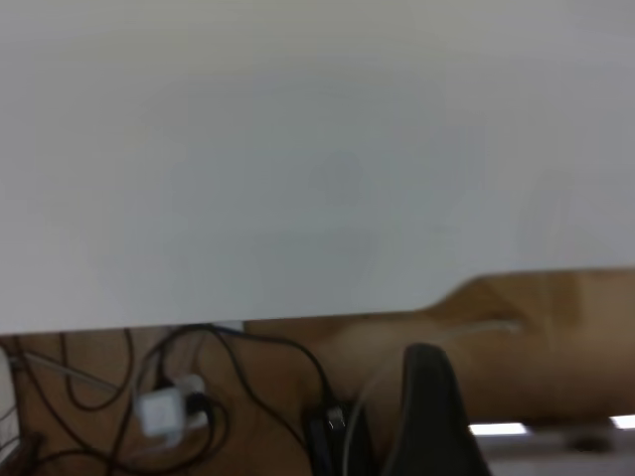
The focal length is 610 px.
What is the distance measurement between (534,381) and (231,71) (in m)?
0.680

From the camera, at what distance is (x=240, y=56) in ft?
1.629

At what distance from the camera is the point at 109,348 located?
3.107 feet

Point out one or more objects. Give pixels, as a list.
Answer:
- plug (167, 410)

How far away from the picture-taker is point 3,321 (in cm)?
47.3

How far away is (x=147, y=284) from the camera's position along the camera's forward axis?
0.474 meters

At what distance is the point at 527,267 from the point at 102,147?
13.46 inches

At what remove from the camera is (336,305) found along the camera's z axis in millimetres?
468

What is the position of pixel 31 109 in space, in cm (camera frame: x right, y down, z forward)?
(-22.5, -10.2, 49.5)

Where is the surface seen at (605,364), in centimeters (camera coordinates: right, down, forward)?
(43.4, 19.2, 93.1)

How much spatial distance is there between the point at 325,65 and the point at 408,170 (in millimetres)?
107

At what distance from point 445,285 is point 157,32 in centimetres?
30.3

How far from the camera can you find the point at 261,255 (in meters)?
0.475

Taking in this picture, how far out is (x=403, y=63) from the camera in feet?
1.616

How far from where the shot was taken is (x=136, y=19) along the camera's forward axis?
1.648 ft
